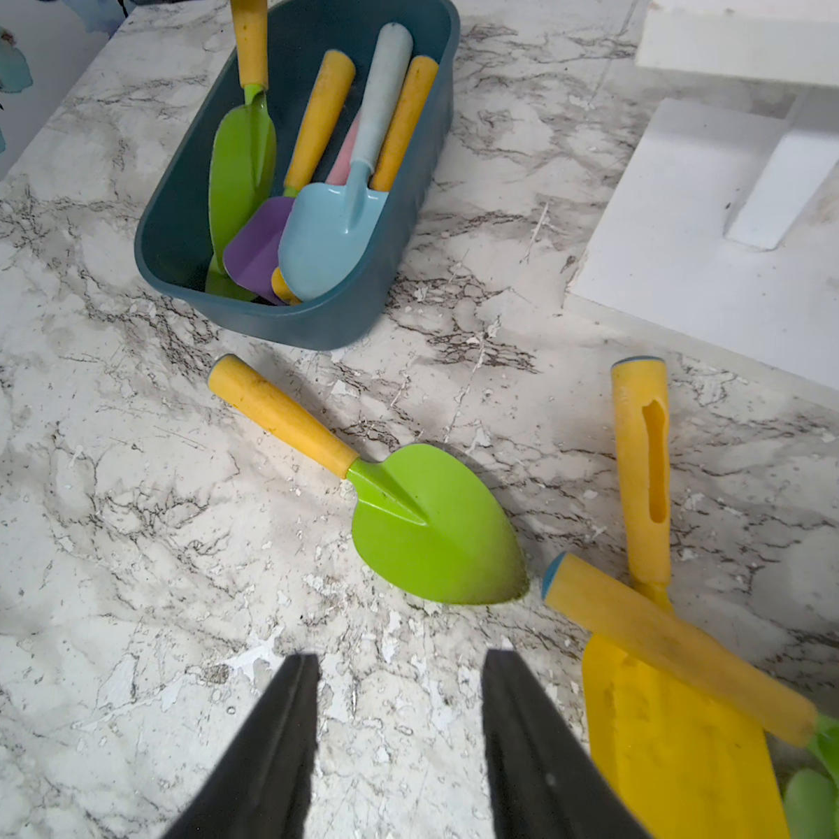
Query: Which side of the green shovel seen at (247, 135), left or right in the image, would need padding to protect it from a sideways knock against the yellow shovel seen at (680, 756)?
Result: right
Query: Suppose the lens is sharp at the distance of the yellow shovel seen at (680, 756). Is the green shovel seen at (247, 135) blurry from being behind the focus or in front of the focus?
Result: behind the focus
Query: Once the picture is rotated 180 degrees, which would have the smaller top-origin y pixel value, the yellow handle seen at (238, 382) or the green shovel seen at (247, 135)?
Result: the yellow handle
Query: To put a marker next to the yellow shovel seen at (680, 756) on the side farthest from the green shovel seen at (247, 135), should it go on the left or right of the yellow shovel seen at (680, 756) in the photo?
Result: right
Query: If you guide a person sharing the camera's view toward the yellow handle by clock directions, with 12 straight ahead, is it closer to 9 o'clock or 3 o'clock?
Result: 9 o'clock
